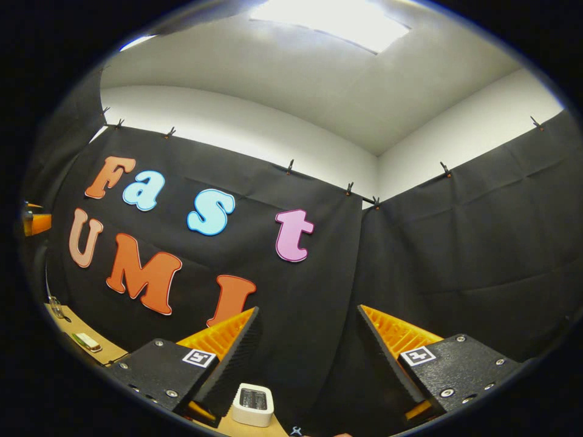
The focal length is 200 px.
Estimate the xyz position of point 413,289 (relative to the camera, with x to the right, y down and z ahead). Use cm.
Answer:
(37.8, 25.4, 48.0)

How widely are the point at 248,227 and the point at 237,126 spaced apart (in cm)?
157.3

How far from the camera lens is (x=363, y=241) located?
832 millimetres

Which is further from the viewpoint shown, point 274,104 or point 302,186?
point 274,104

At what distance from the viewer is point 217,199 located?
0.706 metres

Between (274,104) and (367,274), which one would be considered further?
(274,104)

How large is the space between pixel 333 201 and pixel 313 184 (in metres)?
0.128

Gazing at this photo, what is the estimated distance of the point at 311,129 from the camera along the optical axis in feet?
6.558

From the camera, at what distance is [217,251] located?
0.637 meters

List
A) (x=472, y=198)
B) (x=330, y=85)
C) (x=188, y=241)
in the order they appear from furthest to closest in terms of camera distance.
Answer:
(x=330, y=85), (x=188, y=241), (x=472, y=198)

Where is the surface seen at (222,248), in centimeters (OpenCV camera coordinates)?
(-24.3, 11.8, 64.4)

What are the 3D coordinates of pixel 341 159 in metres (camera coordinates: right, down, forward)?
(0.557, -0.766, 2.053)

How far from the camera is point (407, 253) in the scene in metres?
0.578

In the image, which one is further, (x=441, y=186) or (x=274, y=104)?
(x=274, y=104)

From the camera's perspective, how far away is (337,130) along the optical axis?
6.826 ft

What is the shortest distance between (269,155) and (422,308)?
70.99 inches

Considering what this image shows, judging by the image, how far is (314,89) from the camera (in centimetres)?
154.4

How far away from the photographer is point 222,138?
167.1cm

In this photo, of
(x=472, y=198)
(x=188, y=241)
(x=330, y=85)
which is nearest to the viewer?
(x=472, y=198)

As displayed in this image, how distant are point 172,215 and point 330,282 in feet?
2.212

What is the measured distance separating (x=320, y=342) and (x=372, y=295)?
296mm

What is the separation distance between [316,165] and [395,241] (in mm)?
1464

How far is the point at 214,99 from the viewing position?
5.506 ft
